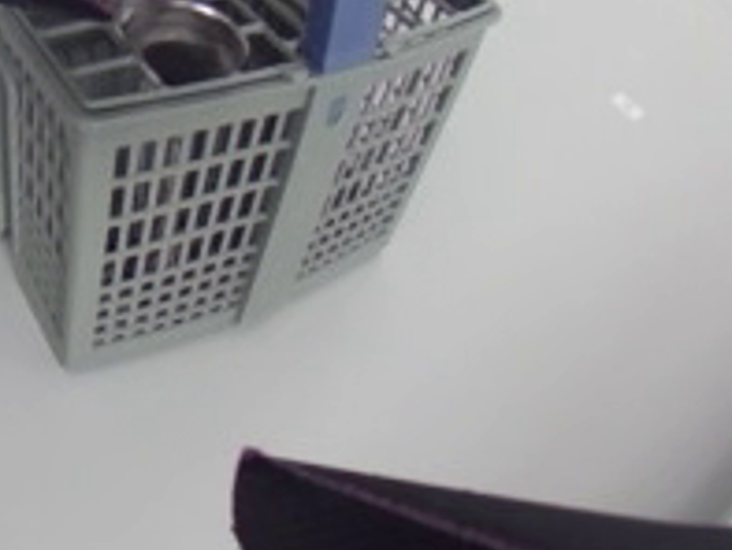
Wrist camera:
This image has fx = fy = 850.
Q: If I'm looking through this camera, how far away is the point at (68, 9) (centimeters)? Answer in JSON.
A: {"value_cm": 16.4}
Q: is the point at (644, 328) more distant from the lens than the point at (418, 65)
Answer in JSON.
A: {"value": true}
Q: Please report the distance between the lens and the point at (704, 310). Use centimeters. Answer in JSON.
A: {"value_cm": 39.4}
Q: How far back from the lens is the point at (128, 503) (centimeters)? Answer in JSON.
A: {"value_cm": 24.9}
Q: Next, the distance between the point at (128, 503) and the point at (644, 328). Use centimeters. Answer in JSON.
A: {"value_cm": 24.0}
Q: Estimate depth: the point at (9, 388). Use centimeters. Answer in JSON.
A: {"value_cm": 25.8}
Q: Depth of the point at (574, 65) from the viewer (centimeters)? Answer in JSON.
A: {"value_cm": 49.1}
